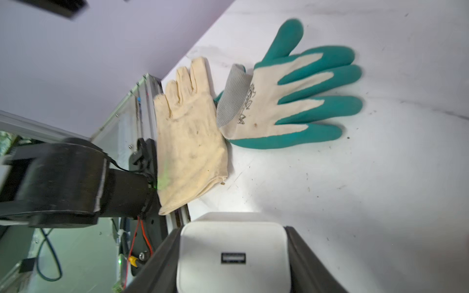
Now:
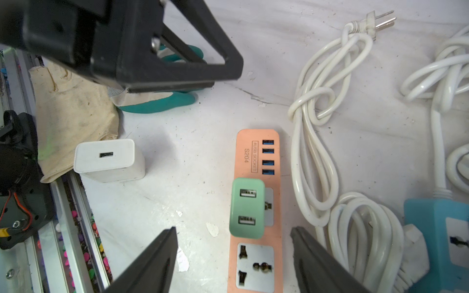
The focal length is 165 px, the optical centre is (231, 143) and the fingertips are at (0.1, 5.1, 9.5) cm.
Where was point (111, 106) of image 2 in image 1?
[220, 138]
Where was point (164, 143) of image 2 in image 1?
[288, 196]
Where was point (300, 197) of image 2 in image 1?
out of view
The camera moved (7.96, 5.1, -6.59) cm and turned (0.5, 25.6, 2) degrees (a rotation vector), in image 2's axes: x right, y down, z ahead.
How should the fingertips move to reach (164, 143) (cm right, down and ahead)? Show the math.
In image 1: (288, 196)
Lens distortion: small
Without the rotation = (288, 196) rotated by (-0.5, -25.6, -2) degrees = (214, 194)
Parallax in y = 194 - 143 = 51 px
Pixels from centre = 194 - 143 = 51 px
Depth = (focal length * move down - pixels from centre * move ahead) / parallax = (165 * 5.1 - 51 * (-6.59)) / 51 = (841.5 - (-336.09)) / 51 = 1177.59 / 51 = 23.1 cm
Right of the camera = (x - centre x) * depth / focal length = (164 - 231) * 23.1 / 165 = -9.4 cm
Down from the camera = (y - centre y) * depth / focal length = (143 - 143) * 23.1 / 165 = 0.0 cm
Offset = (right, down, depth) - fingertips = (-9.4, 0.0, 23.1) - (0.1, 5.1, 9.5) = (-9.5, -5.1, 13.6) cm
Would closing now pinch that exact spot? no
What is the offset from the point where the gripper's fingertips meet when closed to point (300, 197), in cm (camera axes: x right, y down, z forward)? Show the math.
In image 1: out of view, so can't triangulate
Depth ≈ 14.5 cm
Right of the camera ≈ 6.1 cm
Down from the camera ≈ 4.4 cm
Offset = (right, down, depth) - fingertips = (6.1, 4.4, 14.5) - (0.1, 5.1, 9.5) = (6.0, -0.7, 5.0) cm
Would closing now pinch that exact spot? no
